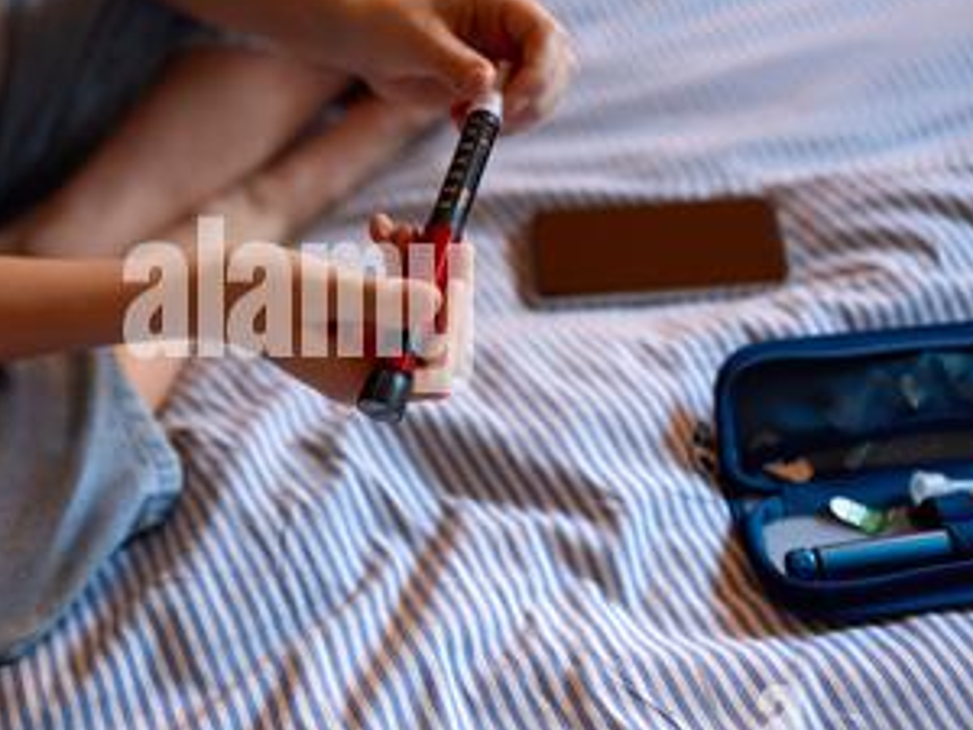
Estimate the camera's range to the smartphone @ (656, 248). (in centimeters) 129 centimetres
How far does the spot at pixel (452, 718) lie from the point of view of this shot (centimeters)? 111 centimetres
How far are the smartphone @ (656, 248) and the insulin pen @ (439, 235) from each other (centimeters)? 27 centimetres
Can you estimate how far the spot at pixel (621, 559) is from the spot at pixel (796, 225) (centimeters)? 25 centimetres
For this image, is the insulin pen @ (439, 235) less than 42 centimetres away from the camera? No
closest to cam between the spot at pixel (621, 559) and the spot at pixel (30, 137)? The spot at pixel (621, 559)
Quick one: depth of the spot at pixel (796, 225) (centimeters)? 129 centimetres
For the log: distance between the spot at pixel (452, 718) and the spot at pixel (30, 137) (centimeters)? 46 centimetres
